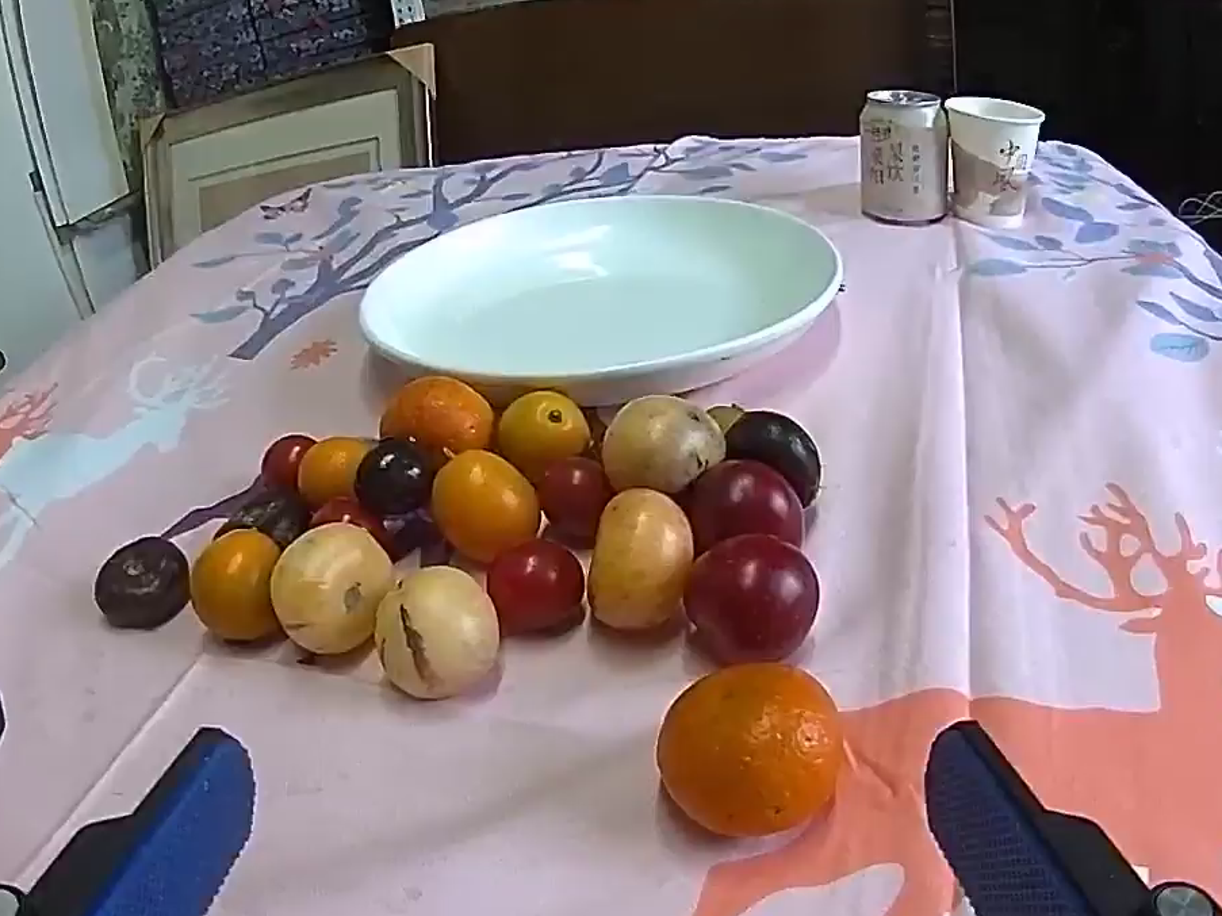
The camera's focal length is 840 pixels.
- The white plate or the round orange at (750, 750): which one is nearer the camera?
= round orange
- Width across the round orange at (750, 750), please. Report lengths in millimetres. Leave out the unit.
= 44
